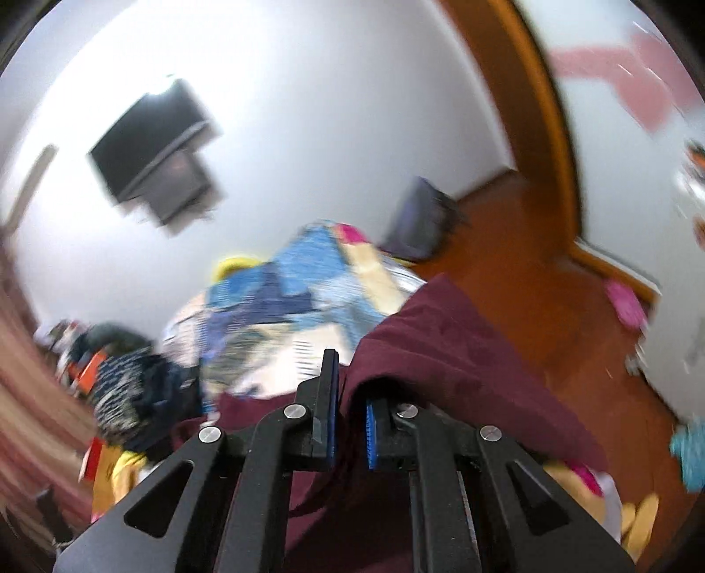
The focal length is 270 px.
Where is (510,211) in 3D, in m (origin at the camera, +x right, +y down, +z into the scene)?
(1.023, -0.492, 1.396)

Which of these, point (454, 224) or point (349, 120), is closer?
point (349, 120)

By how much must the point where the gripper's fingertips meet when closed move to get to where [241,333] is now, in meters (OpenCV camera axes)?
(-0.231, 0.058, 0.444)

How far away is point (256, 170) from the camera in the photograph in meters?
1.371

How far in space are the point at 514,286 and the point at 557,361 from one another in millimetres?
423

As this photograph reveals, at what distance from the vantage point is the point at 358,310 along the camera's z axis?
1.994 feet

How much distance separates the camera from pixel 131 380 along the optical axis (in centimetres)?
48.7

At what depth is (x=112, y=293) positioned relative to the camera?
1384 millimetres

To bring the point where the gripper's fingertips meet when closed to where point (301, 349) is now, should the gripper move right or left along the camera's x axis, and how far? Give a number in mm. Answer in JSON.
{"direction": "left", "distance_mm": 66}

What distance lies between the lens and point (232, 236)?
1503 millimetres

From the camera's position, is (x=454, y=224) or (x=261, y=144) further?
(x=454, y=224)

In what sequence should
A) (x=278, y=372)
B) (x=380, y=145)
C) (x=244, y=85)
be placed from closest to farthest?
(x=278, y=372)
(x=244, y=85)
(x=380, y=145)

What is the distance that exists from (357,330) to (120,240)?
1.723 meters

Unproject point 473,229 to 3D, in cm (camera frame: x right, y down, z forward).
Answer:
(77.2, -37.0, 146.7)

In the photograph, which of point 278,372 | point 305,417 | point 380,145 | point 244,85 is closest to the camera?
point 305,417

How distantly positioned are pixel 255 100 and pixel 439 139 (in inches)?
46.61

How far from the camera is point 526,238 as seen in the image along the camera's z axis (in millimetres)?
1168

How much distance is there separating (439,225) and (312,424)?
1535mm

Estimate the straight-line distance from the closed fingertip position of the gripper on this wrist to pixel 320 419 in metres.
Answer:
0.057

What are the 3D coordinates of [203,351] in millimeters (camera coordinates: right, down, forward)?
(-413, 177, 710)

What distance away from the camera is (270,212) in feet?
4.931

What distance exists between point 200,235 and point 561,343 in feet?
6.044

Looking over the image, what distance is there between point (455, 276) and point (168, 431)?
1291 millimetres

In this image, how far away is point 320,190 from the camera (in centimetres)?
152.1

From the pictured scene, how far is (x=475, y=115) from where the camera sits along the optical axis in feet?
4.912

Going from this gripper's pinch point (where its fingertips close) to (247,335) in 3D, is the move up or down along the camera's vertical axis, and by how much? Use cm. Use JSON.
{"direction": "down", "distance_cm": 5.7}

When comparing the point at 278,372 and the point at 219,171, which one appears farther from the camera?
the point at 219,171
